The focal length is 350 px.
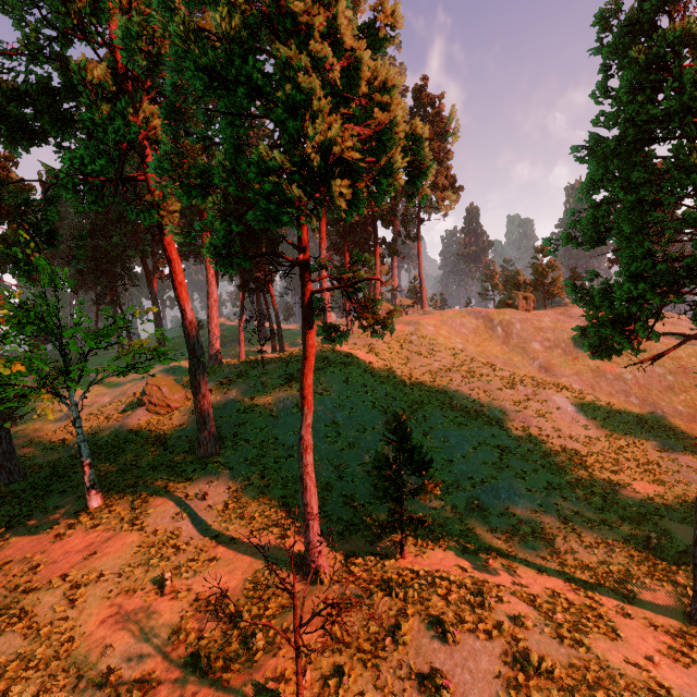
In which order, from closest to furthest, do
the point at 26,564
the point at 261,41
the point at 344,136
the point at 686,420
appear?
the point at 344,136, the point at 261,41, the point at 26,564, the point at 686,420

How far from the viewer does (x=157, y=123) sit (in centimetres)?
1644

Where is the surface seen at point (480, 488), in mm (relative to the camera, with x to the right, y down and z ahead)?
(7920, 8376, 20859)

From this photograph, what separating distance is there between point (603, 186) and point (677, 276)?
416 cm

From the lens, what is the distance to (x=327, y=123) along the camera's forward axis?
8156 millimetres

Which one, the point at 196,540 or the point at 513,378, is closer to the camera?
the point at 196,540

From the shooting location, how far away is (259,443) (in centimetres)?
2094

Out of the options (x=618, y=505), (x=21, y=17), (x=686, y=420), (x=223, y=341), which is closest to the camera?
(x=21, y=17)

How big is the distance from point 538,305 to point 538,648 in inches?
2417

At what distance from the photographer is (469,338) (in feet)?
137

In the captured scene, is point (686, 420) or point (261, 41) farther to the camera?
point (686, 420)

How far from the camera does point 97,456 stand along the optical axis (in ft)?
71.3

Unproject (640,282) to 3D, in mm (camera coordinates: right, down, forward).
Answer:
(8882, -2001, 10586)

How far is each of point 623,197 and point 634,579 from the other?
54.6 feet

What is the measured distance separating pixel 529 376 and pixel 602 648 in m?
27.7

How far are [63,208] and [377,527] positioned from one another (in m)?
88.3

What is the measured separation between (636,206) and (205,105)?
38.8m

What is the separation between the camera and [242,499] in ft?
57.3

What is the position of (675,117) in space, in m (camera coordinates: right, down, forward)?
(10.30, -7.28, 10.97)

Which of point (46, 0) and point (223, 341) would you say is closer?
point (46, 0)

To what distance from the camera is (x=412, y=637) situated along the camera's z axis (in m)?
10.1

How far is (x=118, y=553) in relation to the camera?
13.4 metres

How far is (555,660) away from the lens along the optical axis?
996 cm
